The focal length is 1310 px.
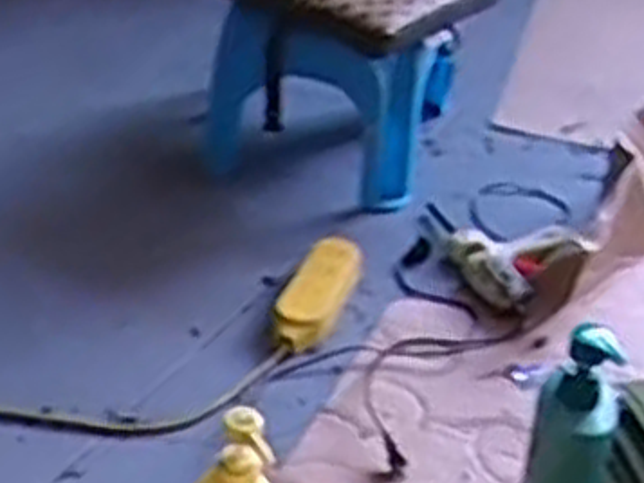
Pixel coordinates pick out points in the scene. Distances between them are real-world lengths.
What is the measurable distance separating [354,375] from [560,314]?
0.26 metres

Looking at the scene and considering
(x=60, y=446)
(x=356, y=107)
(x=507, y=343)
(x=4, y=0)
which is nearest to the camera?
(x=60, y=446)

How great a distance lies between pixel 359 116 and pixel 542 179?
0.27 metres

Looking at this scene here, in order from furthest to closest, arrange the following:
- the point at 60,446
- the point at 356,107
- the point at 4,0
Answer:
the point at 4,0 > the point at 356,107 > the point at 60,446

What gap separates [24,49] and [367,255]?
0.61 metres

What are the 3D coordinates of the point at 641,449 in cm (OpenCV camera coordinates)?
(26.6, 17.4, 110.5)

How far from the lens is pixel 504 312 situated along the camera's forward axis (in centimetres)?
144.3

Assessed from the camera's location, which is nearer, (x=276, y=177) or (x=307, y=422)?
(x=307, y=422)

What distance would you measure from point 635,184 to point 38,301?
673mm

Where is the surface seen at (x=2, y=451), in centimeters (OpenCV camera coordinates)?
(-30.0, 19.8, 121.7)

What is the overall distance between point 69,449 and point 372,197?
58.4 cm

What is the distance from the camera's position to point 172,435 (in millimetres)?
1266

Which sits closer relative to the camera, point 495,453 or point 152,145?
point 495,453

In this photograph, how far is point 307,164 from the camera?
1.66 m

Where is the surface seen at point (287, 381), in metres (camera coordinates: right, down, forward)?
(-0.035, 0.144, 1.345)

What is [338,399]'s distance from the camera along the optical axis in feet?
4.34

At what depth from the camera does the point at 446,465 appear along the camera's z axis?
4.115 feet

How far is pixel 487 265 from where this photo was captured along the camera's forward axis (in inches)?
59.36

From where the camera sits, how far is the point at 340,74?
156.3 cm

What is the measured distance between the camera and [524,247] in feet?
5.06

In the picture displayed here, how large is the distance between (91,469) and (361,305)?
1.269ft

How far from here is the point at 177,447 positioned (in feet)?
4.07

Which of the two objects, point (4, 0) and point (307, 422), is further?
point (4, 0)
